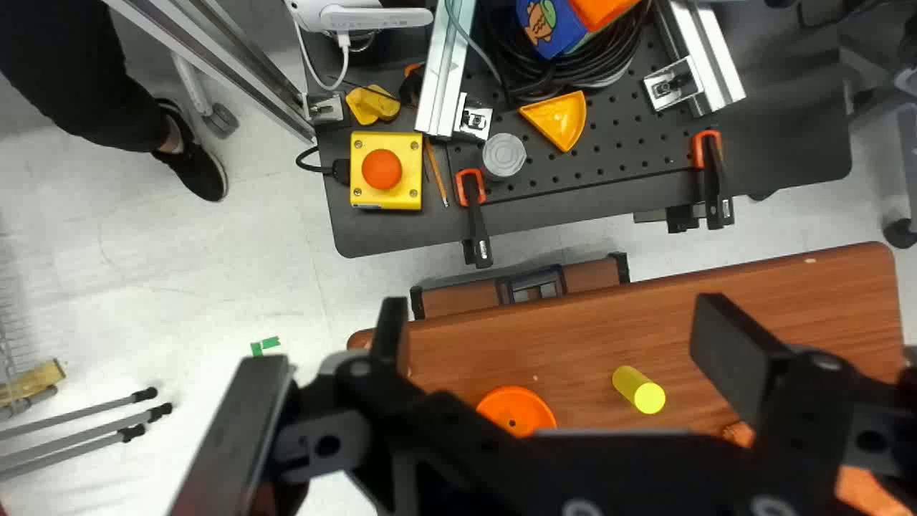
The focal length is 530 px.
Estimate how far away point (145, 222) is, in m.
1.329
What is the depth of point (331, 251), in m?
1.361
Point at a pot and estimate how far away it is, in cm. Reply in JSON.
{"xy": [516, 409], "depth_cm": 56.0}
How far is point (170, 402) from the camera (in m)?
1.365
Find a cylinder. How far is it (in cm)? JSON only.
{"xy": [640, 390], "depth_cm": 51.3}
